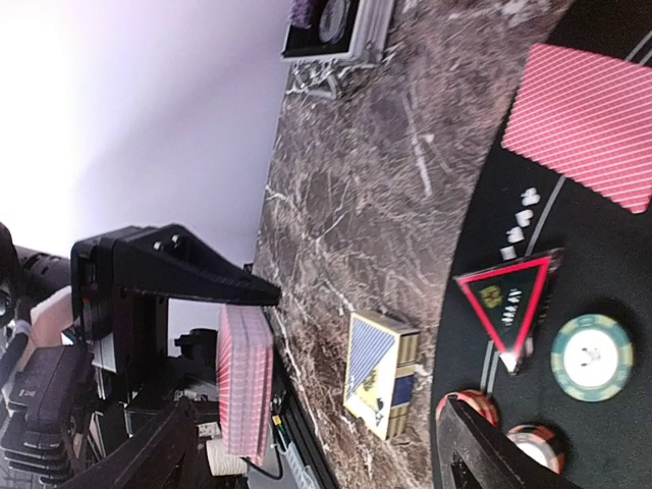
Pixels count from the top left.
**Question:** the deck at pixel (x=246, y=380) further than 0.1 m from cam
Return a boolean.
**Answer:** true

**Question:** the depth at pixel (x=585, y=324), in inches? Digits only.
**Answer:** 4.7

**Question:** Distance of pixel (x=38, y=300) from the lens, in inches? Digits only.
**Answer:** 6.0

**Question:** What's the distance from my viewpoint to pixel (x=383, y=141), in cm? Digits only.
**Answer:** 28.0

